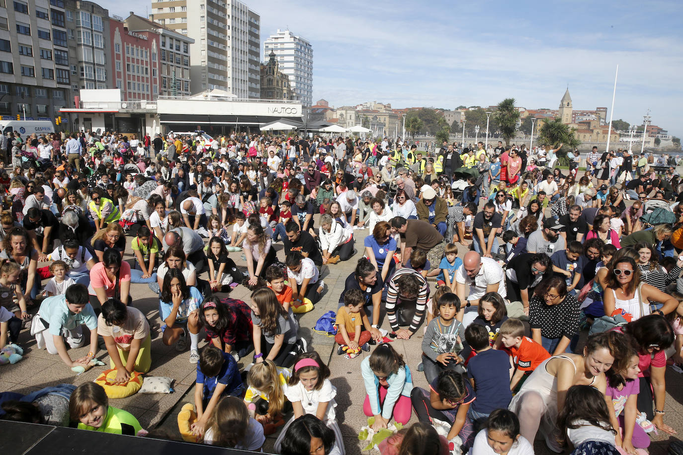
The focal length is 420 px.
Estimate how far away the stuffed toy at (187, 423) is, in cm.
367.4
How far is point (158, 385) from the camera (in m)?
4.36
